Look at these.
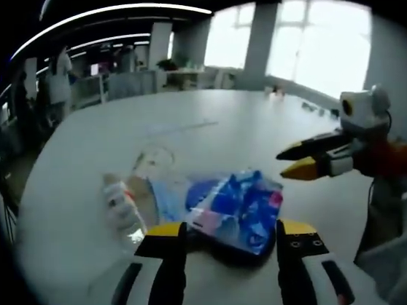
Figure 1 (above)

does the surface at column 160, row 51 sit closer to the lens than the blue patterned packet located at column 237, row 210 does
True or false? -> False.
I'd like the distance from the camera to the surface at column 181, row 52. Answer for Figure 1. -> Roughly 506 centimeters.
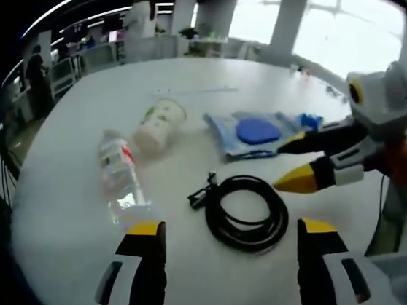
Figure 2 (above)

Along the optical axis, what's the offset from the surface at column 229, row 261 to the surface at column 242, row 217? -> Roughly 4 centimeters.
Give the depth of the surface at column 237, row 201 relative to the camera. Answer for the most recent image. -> Roughly 20 centimeters.
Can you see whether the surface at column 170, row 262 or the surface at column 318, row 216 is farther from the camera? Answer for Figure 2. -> The surface at column 318, row 216.
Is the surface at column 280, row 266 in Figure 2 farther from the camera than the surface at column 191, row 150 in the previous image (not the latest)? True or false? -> False.
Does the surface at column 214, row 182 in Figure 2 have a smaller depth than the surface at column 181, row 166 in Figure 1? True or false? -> True.
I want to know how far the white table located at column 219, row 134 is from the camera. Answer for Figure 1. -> Roughly 49 centimeters.
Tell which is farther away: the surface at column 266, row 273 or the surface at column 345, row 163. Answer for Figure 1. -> The surface at column 266, row 273.
